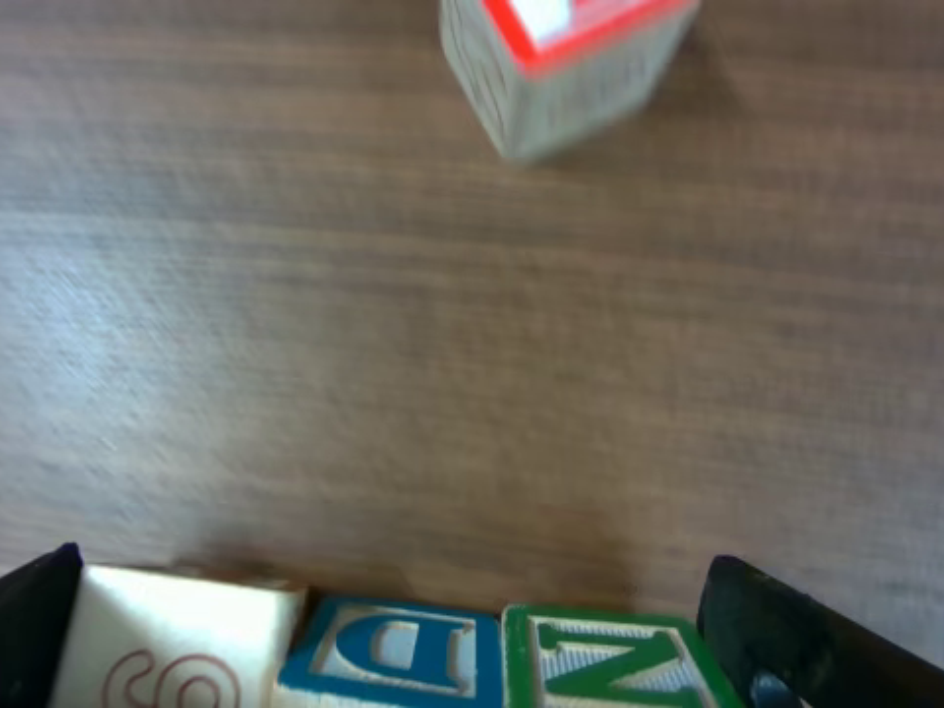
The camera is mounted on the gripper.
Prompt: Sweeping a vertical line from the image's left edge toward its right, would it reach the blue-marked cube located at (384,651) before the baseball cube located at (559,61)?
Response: Yes

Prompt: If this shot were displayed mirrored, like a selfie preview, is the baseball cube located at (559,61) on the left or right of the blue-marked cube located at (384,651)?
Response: Left

